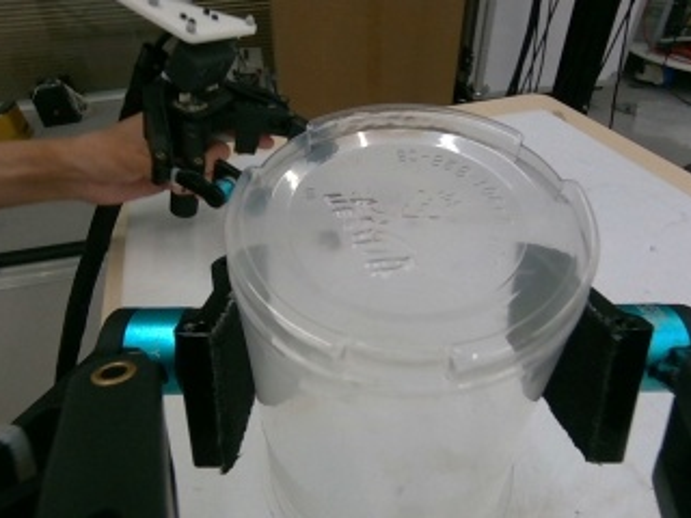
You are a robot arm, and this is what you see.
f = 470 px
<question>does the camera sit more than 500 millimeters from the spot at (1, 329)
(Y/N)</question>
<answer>Y.</answer>
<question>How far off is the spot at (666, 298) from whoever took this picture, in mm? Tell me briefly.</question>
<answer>Around 335 millimeters.</answer>
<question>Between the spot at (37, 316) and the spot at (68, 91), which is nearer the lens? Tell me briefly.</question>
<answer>The spot at (37, 316), I think.</answer>
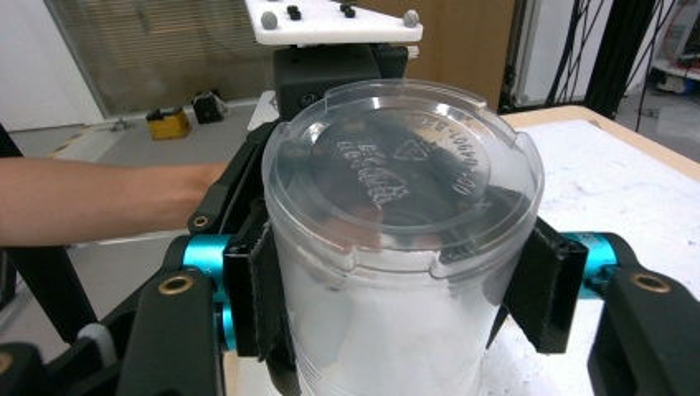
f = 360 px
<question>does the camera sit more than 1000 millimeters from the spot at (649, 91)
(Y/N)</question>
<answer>Y.</answer>
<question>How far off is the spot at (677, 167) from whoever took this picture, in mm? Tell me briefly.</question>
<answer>Around 467 millimeters.</answer>
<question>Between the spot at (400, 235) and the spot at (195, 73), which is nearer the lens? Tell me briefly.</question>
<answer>The spot at (400, 235), I think.</answer>
